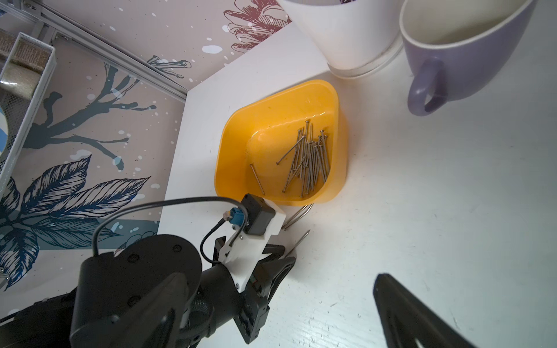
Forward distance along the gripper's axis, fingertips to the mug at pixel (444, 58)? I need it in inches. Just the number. 4.5
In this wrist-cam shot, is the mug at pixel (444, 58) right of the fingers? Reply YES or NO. YES
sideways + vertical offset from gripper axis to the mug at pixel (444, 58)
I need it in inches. right by 5.1, then up by 3.7
